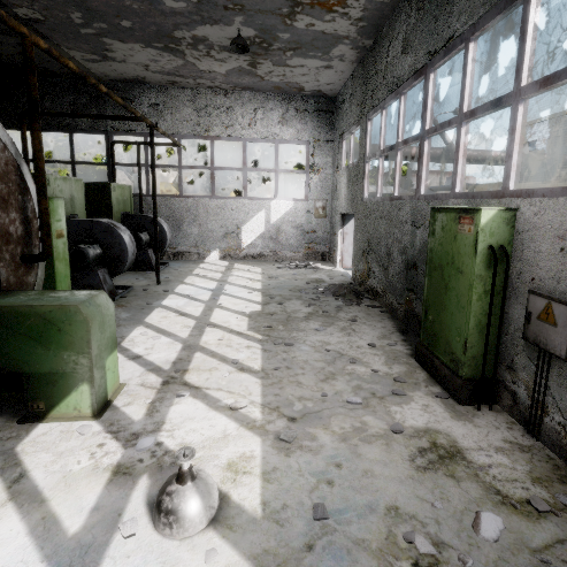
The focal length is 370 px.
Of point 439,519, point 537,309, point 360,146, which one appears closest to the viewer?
point 439,519

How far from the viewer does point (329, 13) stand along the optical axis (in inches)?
329

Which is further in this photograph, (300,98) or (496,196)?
(300,98)

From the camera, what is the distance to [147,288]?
10.8 m

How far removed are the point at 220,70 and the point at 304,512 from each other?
44.0 feet

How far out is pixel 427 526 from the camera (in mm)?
2891

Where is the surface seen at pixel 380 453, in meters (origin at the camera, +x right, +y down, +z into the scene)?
(0.99, 1.71, 3.73)

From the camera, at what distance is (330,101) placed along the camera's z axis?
14923 mm

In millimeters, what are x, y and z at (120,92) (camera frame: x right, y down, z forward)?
(-6285, -7441, 14488)

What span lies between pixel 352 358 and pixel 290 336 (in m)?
1.46

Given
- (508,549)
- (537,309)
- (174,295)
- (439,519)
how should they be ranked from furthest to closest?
(174,295) → (537,309) → (439,519) → (508,549)

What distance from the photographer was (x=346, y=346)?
21.3ft

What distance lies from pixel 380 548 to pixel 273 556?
78cm

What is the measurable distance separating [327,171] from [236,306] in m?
8.97

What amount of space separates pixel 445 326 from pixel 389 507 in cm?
266

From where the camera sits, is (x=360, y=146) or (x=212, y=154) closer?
(x=360, y=146)

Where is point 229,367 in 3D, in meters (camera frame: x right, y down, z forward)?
(-0.80, 1.26, 5.70)

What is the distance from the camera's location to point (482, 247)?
4.19 m

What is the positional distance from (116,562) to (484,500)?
9.50ft

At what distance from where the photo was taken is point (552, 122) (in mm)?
31706

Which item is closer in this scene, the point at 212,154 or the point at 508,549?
the point at 508,549

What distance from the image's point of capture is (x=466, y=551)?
2.67 m

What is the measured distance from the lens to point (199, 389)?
5050 millimetres
